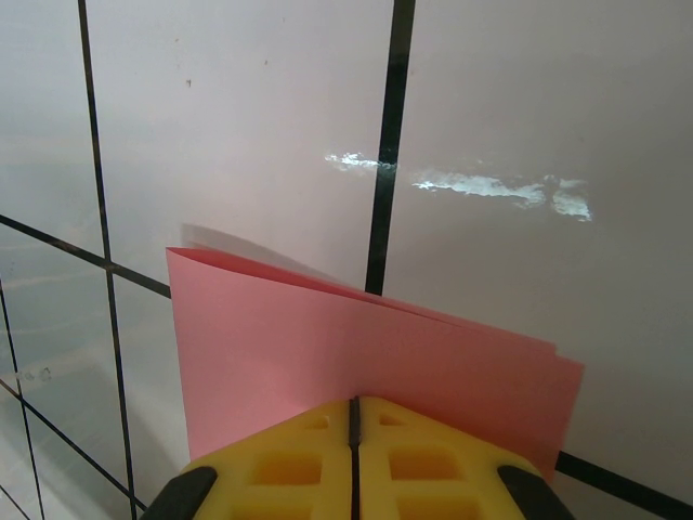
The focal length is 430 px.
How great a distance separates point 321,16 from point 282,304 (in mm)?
59

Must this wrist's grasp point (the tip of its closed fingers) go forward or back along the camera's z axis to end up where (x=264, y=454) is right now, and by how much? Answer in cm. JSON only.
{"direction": "back", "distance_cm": 2.4}

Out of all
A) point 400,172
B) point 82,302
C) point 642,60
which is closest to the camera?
point 642,60

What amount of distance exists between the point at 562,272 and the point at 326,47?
5.7 cm

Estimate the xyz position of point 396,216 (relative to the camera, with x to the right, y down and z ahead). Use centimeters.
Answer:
(0.9, -0.9, 7.9)

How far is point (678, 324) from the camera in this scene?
0.059 meters

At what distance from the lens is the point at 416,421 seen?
7.7 cm

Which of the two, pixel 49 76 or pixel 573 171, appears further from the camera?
pixel 49 76

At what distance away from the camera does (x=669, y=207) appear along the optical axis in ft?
0.185

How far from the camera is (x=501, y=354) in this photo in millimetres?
73

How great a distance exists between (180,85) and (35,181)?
0.094m

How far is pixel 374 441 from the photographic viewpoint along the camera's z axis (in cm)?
7.1

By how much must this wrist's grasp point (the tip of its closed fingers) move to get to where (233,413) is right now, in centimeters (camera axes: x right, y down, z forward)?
(-3.3, 0.7, 2.5)

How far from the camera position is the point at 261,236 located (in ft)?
0.324

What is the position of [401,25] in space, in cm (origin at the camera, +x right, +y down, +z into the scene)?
(0.9, -4.0, 7.0)

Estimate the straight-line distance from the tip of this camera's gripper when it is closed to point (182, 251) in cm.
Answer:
6.2

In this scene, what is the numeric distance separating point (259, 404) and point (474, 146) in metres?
0.081

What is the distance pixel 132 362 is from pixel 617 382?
142 millimetres

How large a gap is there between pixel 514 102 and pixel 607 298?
32mm

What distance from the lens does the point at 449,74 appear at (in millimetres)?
68

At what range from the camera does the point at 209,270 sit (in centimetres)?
10.7

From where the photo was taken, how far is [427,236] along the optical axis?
76 mm

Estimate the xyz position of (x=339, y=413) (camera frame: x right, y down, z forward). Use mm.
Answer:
(-1, 28, 81)

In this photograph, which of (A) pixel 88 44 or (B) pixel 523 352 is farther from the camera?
(A) pixel 88 44

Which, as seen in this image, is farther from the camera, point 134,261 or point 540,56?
point 134,261

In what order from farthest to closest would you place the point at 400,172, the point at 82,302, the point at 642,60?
the point at 82,302
the point at 400,172
the point at 642,60

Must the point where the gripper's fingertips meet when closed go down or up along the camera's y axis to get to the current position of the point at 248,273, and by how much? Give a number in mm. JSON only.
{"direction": "up", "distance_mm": 32}
